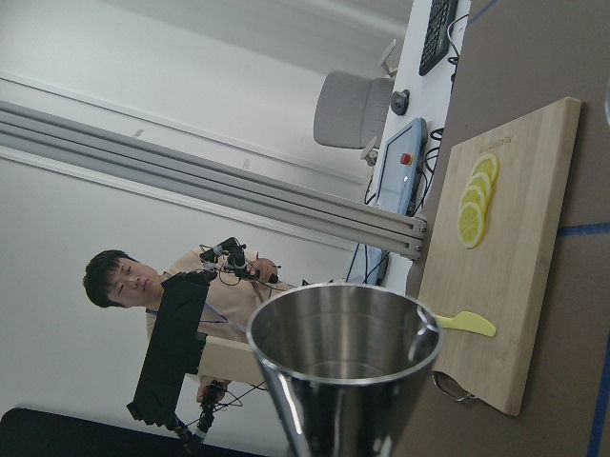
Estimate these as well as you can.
Seen from the camera, the spot at [30, 184] lies at a depth of 7.9 feet.
The actual distance between the spot at [54, 86] and the spot at [31, 183] is close to 1.8 feet.
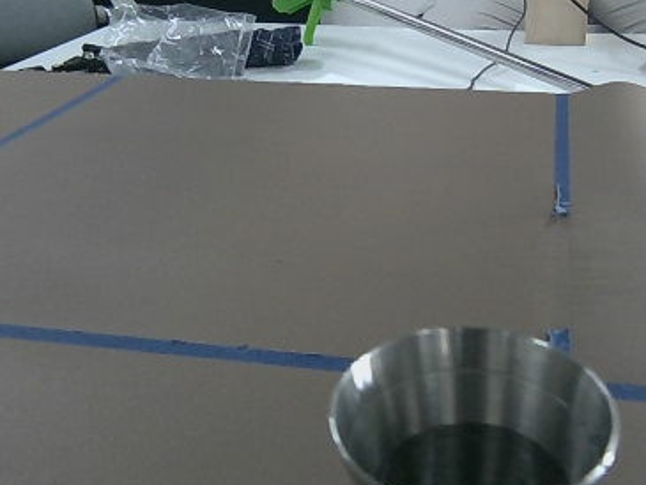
Seen from the camera, the spot at [225, 344] lies at a depth of 1.2 feet.
The actual distance between the spot at [618, 98] and the spot at [123, 87] is close to 1.4 feet.
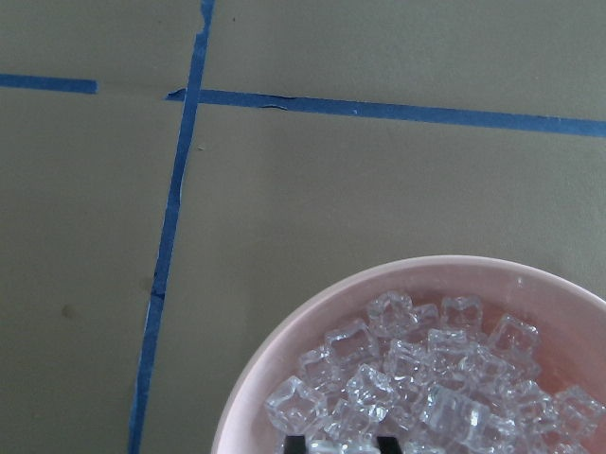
Seen from the camera, the spot at [188, 29] lies at a depth of 1.0 feet.
The actual distance between the spot at [386, 278] and the spot at [409, 30] is close to 0.6 feet.
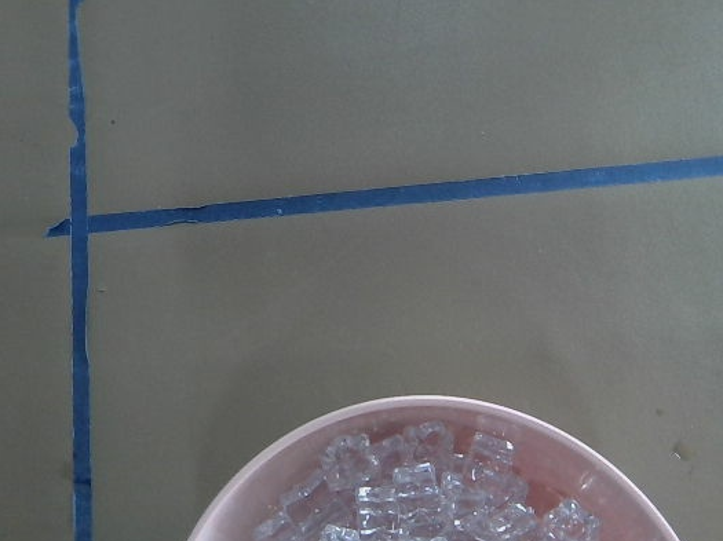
Seen from the camera, the spot at [398, 141] lies at a depth of 1.1 feet.
The actual distance between the spot at [423, 197] and the spot at [625, 336] is close to 0.4 feet.
